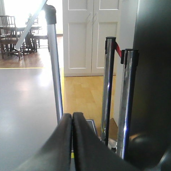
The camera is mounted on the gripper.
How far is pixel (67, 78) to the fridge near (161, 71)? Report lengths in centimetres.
It comes to 181 centimetres.
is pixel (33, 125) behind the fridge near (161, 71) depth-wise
yes
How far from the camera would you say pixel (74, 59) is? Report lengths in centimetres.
251 centimetres, roughly.
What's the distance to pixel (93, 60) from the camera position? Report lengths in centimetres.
It's 254 centimetres away.
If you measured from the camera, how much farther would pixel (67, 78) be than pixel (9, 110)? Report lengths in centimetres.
by 62 centimetres
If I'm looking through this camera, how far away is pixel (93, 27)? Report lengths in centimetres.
It's roughly 238 centimetres from the lens.
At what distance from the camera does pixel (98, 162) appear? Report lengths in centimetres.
That's 7 centimetres.
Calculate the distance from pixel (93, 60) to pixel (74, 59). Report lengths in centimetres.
Somewhere around 27 centimetres.
